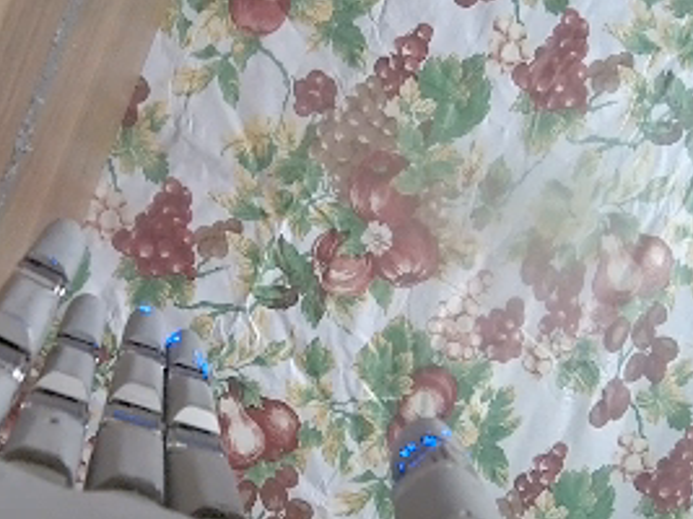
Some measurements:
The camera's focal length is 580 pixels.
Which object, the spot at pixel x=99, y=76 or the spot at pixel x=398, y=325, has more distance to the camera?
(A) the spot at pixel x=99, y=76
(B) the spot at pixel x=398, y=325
B
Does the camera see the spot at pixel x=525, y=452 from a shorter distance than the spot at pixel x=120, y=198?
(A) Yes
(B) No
B
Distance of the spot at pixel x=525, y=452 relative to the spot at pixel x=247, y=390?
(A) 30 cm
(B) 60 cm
A
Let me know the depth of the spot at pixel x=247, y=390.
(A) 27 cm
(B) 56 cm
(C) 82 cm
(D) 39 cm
B
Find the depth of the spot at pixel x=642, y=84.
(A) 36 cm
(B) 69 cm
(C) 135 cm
B
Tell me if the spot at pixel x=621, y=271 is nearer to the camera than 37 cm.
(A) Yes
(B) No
B
